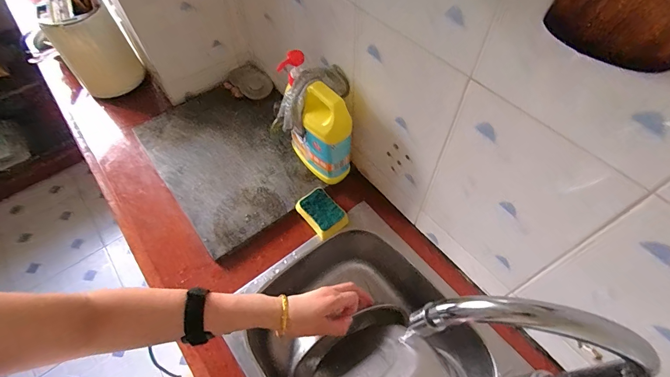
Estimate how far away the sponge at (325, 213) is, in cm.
67.9
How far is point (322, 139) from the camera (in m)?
0.617
